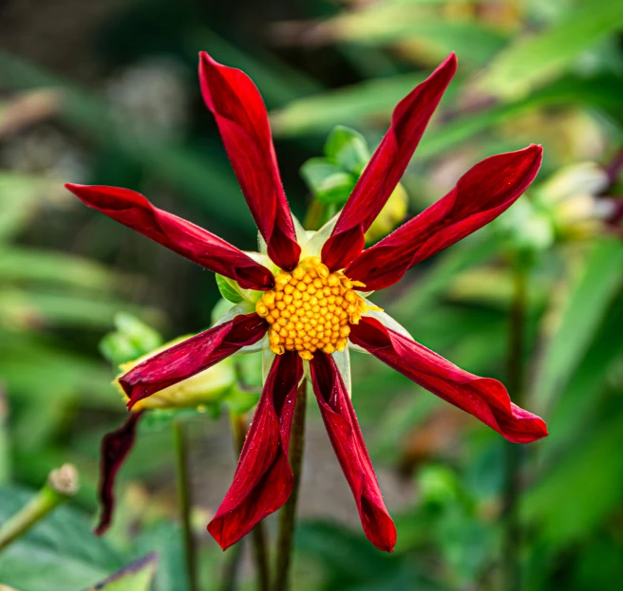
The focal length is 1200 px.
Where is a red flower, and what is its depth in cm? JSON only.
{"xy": [322, 296], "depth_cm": 27.0}
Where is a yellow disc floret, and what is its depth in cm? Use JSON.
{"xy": [311, 309], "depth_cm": 26.7}
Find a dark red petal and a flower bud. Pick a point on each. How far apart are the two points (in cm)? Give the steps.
Dark red petal: pixel (251, 154), depth ≈ 25.7 cm
Flower bud: pixel (389, 215), depth ≈ 31.4 cm
Gap in the image plane ≈ 3.5 cm
Depth gap = 31.4 - 25.7 = 5.7 cm
Straight-line distance = √(gap in the image plane² + depth gap²) = √(3.5² + 5.7²) = 6.7 cm
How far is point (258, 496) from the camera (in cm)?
25.7
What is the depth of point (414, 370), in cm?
26.5
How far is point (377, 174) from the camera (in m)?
0.262
